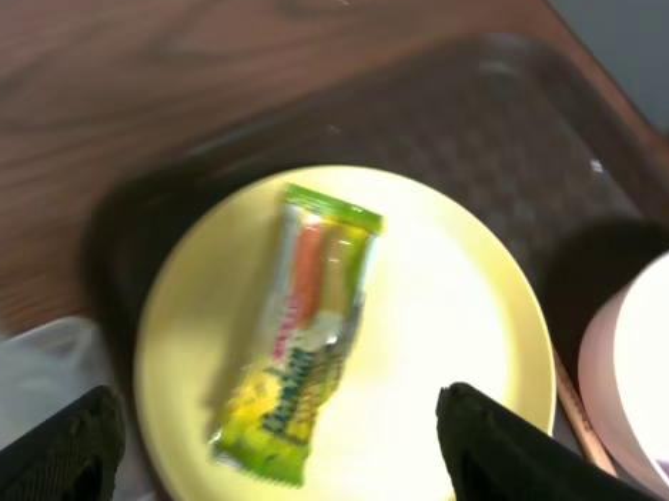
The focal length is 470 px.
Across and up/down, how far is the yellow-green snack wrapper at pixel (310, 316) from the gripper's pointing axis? 0.017 m to the right and 0.060 m down
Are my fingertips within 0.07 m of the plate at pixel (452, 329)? No
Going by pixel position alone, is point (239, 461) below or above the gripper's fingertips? Below
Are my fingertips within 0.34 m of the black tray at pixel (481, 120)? Yes
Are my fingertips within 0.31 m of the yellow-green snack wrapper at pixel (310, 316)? Yes
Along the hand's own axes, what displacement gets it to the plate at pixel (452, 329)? 0.088 m to the right, 0.067 m down and 0.118 m forward
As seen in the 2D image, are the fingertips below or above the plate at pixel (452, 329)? Below
